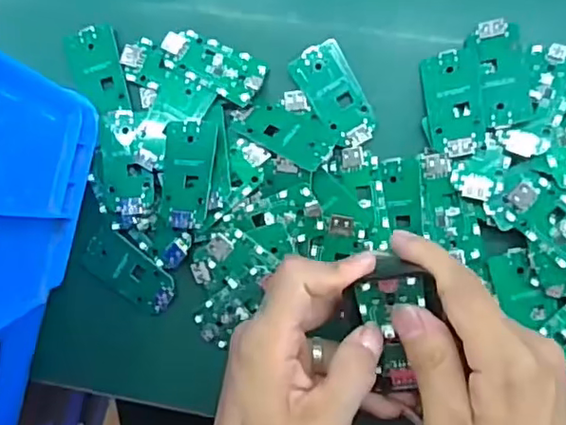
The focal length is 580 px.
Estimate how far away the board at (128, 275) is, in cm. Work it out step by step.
Edge pixels: (88, 240), (171, 302)
Real size ≈ 6.4 cm
Apparent size = sqrt((171 - 88)^2 + (302 - 240)^2) = 104 px
Depth = focal length * real size / apparent size = 580 * 6.4 / 104 = 35.7 cm
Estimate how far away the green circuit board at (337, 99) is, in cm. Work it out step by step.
Edge pixels: (308, 47), (359, 145)
Real size ≈ 6.6 cm
Apparent size = sqrt((359 - 308)^2 + (145 - 47)^2) = 110 px
Depth = focal length * real size / apparent size = 580 * 6.6 / 110 = 34.8 cm
